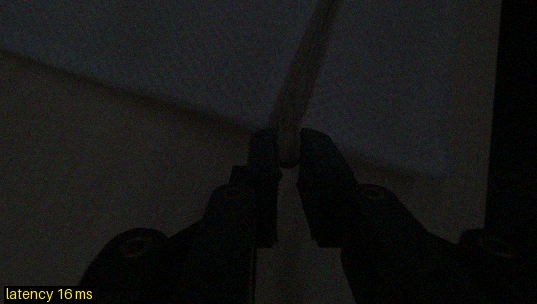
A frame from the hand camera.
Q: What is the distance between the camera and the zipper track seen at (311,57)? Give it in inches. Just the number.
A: 5.5
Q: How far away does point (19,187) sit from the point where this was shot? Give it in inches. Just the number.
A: 4.9
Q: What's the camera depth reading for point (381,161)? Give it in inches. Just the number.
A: 5.5
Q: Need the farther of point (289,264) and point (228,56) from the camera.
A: point (228,56)
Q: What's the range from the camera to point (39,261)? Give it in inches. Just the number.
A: 4.6
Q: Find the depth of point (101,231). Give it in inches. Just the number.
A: 4.9
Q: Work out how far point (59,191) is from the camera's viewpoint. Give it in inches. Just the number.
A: 5.0
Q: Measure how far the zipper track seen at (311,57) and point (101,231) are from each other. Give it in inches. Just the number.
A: 5.1
